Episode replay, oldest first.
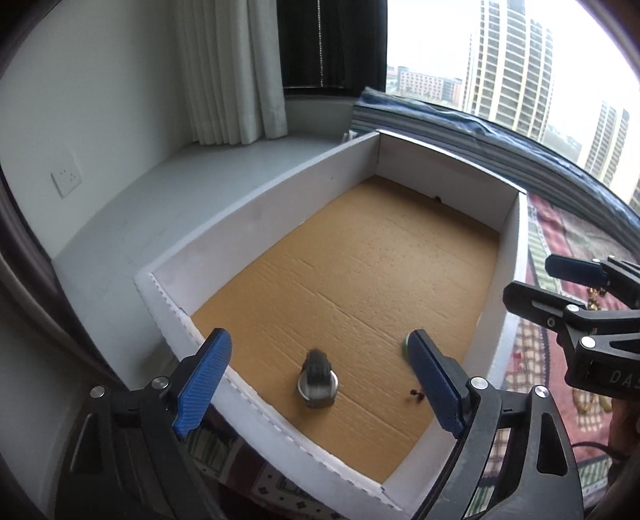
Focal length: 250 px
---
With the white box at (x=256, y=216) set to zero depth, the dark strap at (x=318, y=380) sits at -0.11 m.
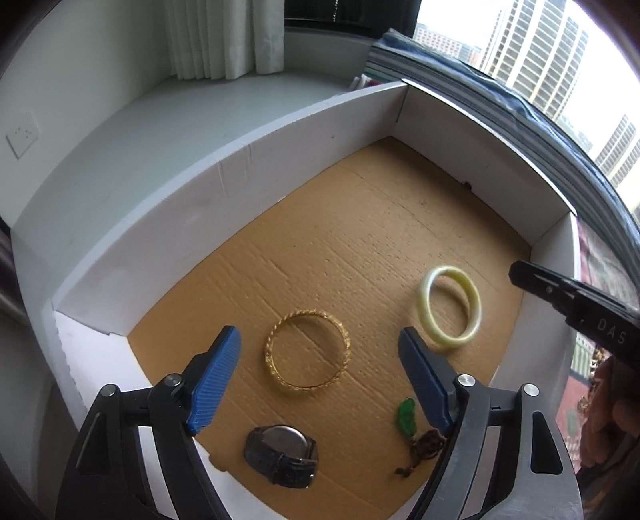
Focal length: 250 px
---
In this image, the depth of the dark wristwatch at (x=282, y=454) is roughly 0.11 m.
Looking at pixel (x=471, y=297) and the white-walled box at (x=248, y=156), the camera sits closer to the white-walled box at (x=248, y=156).
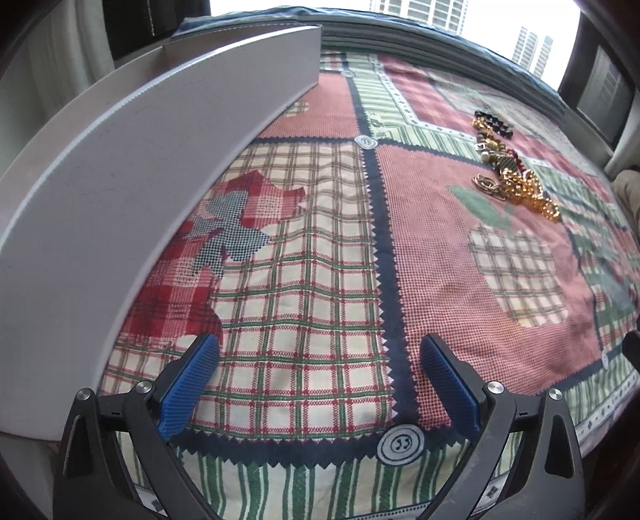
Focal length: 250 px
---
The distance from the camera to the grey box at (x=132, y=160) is 0.09 m.
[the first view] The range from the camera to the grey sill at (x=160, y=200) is 0.50 m.
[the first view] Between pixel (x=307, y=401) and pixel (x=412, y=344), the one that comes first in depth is pixel (x=412, y=344).
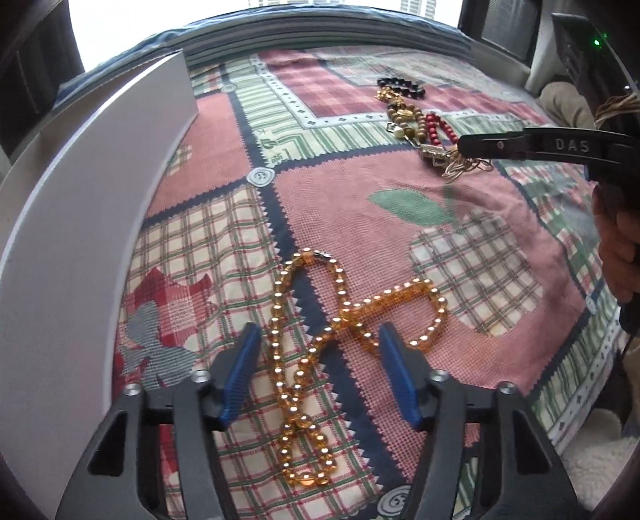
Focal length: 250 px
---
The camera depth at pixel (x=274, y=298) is 0.14 m.
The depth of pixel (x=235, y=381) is 0.08 m.
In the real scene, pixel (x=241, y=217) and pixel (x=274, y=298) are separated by 0.07 m, point to point.
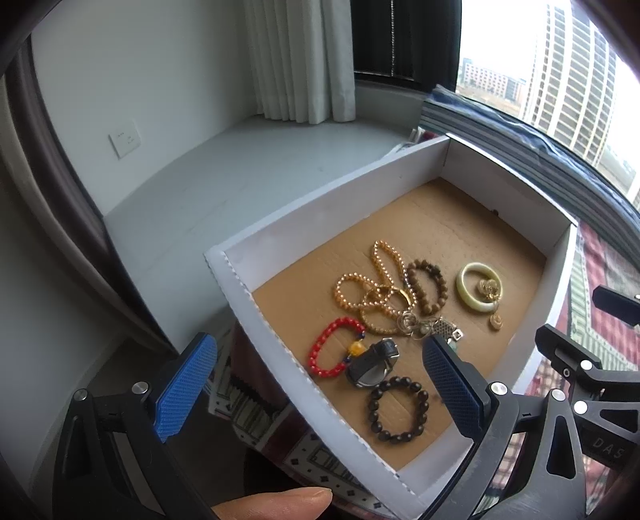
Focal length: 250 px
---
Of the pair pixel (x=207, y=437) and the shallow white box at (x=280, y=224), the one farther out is pixel (x=207, y=437).
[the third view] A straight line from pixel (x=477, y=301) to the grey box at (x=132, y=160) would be 0.22 m long.
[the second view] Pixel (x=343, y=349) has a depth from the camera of 0.20 m.
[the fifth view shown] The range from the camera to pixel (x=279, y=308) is 0.32 m.
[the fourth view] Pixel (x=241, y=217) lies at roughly 0.17 m from the camera.
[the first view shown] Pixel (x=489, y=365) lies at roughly 0.14 m from the camera.
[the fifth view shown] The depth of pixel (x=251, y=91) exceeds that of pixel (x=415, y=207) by 0.32 m.
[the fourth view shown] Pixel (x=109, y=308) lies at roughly 0.12 m from the camera.
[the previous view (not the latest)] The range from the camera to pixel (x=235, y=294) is 0.14 m.
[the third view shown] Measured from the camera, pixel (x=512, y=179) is 0.19 m away.
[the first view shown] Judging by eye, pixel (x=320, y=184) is 0.38 m from the camera.
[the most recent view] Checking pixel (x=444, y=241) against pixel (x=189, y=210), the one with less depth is pixel (x=444, y=241).
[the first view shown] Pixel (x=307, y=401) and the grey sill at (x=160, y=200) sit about 0.56 m from each other.
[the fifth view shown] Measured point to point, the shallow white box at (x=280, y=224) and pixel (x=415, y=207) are 0.26 m apart.
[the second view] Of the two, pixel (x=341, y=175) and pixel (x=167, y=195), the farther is pixel (x=341, y=175).
